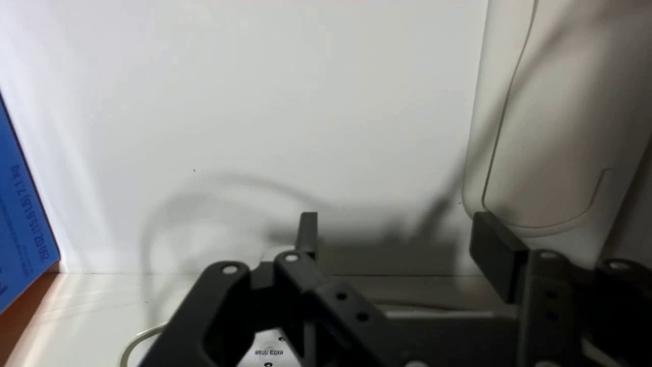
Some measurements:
The camera's distance to the point at [106, 190] comes out to 30.4 centimetres.
The camera's distance to the point at [98, 282] comes out to 33.2 centimetres.
Depth-wise, of the point at [266, 86] and the point at [113, 299], the nearer is the point at [266, 86].
The distance of the point at [36, 291] from the point at [266, 86] is about 26.9 centimetres.
